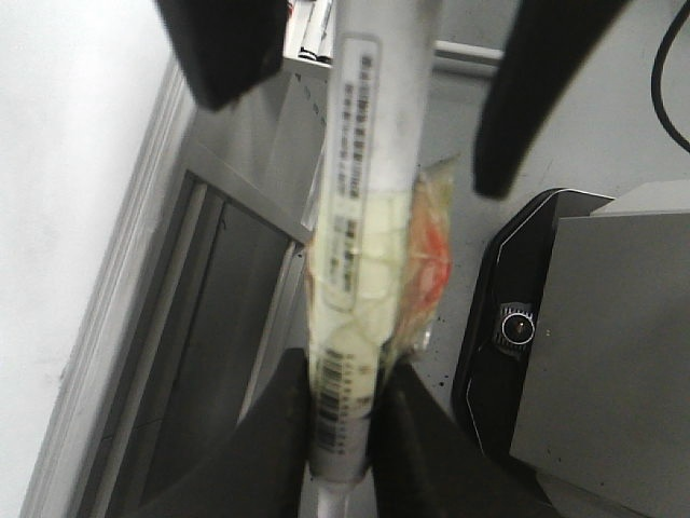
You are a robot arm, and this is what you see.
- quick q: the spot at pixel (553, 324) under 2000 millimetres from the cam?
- Yes
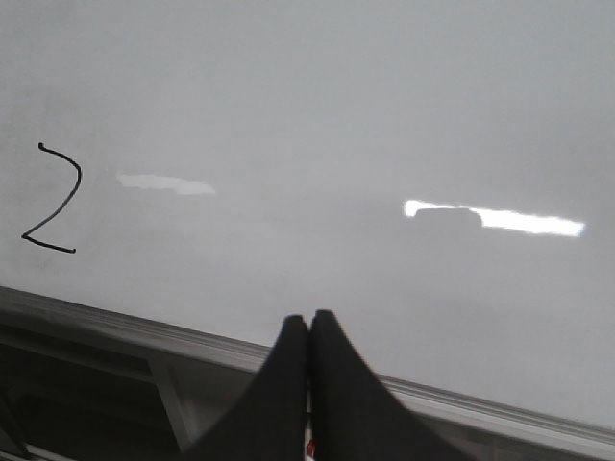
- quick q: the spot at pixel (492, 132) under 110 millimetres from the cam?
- No
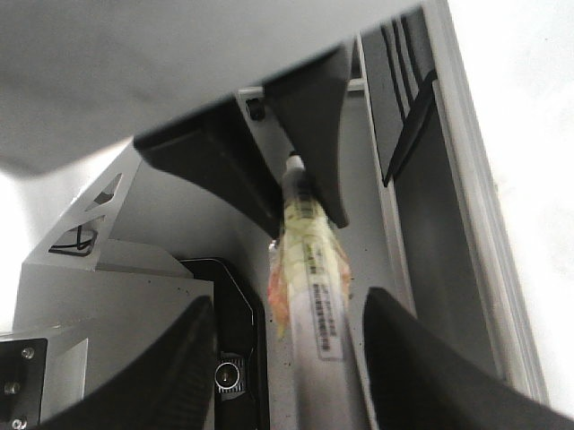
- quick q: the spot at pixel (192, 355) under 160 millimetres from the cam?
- Yes
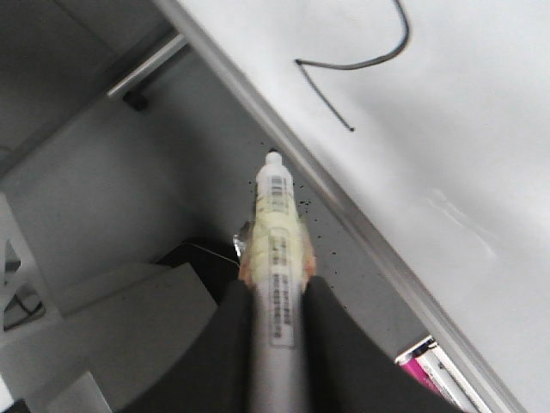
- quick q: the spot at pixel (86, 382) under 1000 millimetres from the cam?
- Yes
